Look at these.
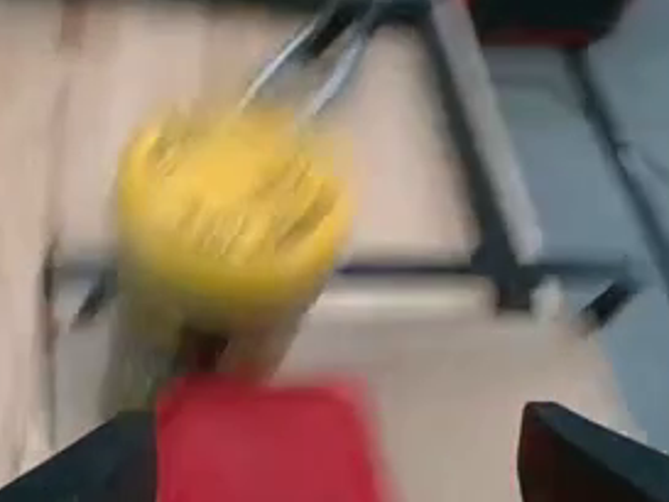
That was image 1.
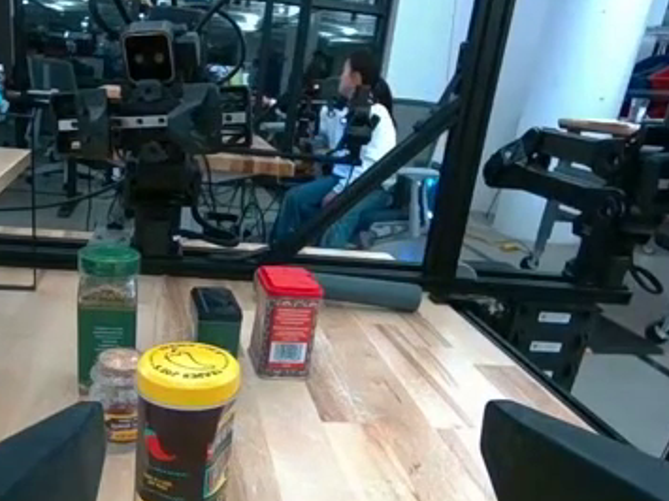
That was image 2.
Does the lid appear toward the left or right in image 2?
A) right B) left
B
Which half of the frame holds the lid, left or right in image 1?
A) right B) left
B
